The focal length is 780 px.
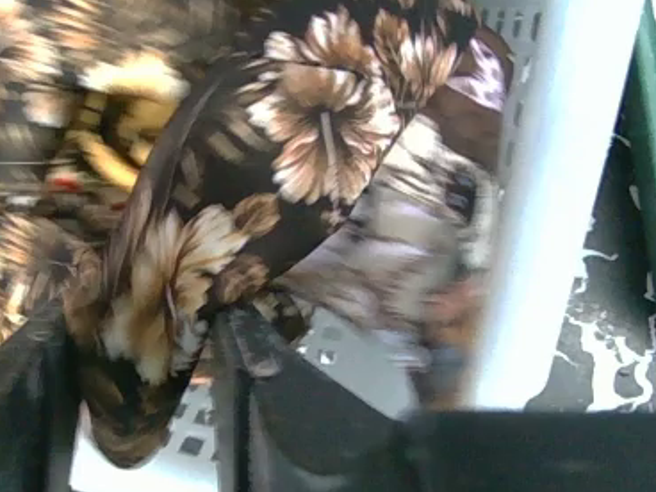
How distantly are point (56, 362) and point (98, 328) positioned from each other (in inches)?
0.75

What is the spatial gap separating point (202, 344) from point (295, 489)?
7.7cm

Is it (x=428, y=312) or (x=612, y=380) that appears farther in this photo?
(x=612, y=380)

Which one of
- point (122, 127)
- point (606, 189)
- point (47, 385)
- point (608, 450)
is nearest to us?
point (608, 450)

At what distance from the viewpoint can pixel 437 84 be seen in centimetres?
15.0

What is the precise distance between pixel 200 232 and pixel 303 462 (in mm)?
73

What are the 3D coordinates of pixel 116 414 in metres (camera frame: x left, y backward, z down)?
(0.038, -0.136, 0.030)

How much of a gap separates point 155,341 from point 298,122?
0.149 feet

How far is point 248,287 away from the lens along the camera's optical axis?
139 mm

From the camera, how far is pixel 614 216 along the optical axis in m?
0.290

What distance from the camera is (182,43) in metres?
0.155

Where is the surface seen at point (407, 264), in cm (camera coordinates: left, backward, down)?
(-1.5, -16.2, 0.4)

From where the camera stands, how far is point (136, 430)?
0.138 m

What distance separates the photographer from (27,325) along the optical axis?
11.5cm

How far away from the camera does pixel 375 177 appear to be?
15.5cm

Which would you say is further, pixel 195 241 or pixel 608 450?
pixel 195 241

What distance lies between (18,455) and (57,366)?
22 mm

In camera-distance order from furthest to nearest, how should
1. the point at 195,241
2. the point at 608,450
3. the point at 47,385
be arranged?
the point at 195,241
the point at 47,385
the point at 608,450

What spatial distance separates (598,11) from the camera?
6.80 inches

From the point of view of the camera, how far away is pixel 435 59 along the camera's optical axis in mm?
148

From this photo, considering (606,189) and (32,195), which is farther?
(606,189)

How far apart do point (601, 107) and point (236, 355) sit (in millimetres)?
108

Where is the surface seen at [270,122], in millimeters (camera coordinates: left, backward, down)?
(10, -132, -21)
